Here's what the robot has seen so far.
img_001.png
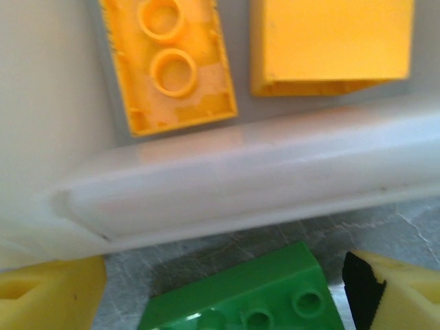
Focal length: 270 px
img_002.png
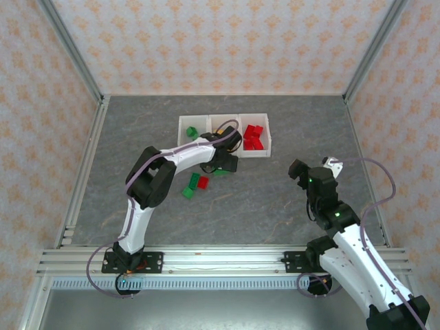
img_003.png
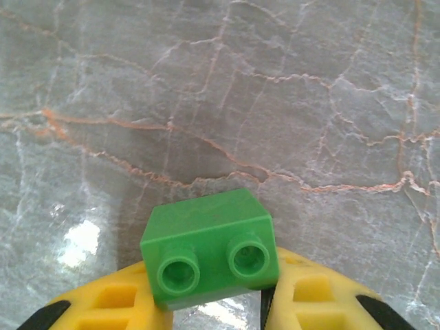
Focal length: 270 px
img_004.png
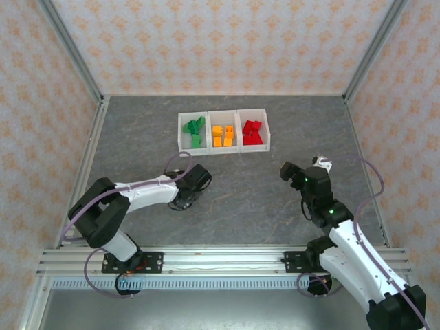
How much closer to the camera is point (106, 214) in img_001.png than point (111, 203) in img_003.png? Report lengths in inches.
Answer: 1.0
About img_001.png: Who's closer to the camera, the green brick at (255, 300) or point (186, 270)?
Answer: green brick at (255, 300)
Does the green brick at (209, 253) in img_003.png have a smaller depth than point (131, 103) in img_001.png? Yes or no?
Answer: Yes
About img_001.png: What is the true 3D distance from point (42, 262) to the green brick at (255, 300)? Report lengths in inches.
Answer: 2.6
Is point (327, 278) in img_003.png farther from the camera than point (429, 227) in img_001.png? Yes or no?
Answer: No
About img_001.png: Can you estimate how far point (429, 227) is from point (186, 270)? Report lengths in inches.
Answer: 3.6
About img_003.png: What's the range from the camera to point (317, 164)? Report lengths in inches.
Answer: 3.8
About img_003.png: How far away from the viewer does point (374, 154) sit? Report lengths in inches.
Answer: 3.8
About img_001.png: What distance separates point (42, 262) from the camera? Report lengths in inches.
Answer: 3.2
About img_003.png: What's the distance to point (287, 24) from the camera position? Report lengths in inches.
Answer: 3.4
